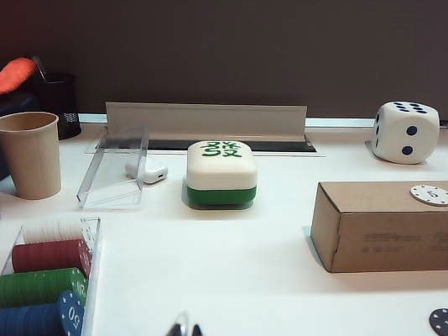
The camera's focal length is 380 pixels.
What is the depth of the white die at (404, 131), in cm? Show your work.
Actual size ≈ 10.3 cm
Opposite edges: (398, 163), (410, 102)
Size in pixels = √((410 - 398)² + (163 - 102)²) = 62 px
Distance from the camera = focal length × actual size / size in pixels = 380 × 10.3 / 62 = 63.1 cm
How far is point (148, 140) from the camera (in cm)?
68.1
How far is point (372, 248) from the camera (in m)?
0.359
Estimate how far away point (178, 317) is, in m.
0.313
